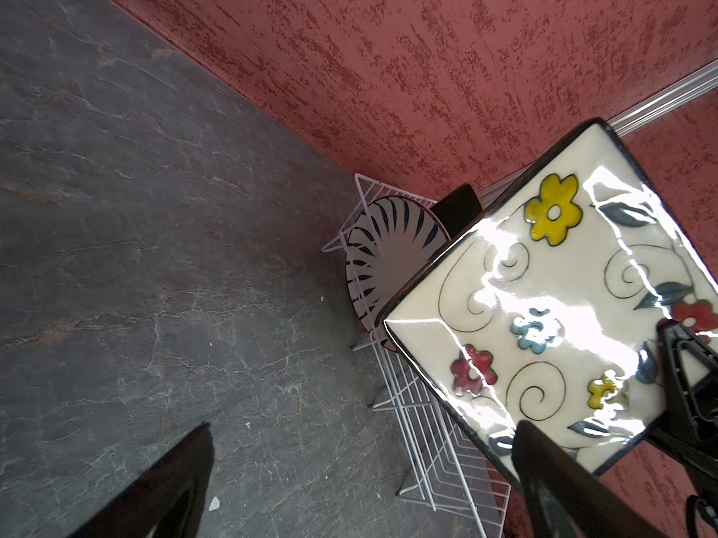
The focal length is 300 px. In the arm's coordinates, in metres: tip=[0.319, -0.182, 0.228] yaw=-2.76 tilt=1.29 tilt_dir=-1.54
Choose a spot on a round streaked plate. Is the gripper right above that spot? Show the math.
Round streaked plate: at (382, 250)
Where the gripper would land: (110, 485)
Offset right in the image ≈ 0.194 m
Offset up in the image ≈ 0.266 m
Image right, in the arm's axes = (cos(yaw), sin(yaw)) = (cos(-2.76), sin(-2.76)) = (-0.928, -0.372)
Image up, in the arm's axes = (-sin(yaw), cos(yaw)) = (0.372, -0.928)
Move = offset right × image right + offset up × image up = 0.194 × (-0.928, -0.372) + 0.266 × (0.372, -0.928) = (-0.081, -0.319) m
Goal = tip + move = (0.319, -0.182) + (-0.081, -0.319) = (0.238, -0.501) m
Distance to move = √((-0.081)² + (-0.319)²) = 0.329 m
Lined up (within 0.02 m)? 0.329 ≥ 0.02, so no
